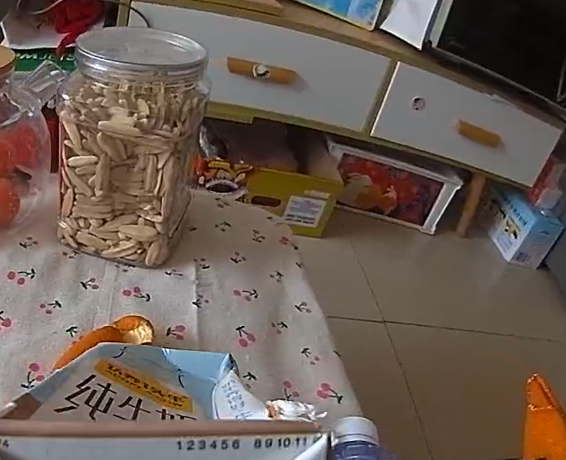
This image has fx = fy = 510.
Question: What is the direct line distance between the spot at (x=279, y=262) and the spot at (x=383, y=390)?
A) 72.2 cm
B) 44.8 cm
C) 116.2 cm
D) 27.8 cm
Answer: B

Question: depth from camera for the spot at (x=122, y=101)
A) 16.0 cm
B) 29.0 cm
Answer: B

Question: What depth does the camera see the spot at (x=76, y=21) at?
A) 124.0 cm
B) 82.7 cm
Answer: B

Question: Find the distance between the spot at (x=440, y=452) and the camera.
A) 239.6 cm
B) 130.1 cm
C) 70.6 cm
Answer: C

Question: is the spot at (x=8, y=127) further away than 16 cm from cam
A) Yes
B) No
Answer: A

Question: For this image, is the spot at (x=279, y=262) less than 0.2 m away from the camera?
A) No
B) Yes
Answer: A

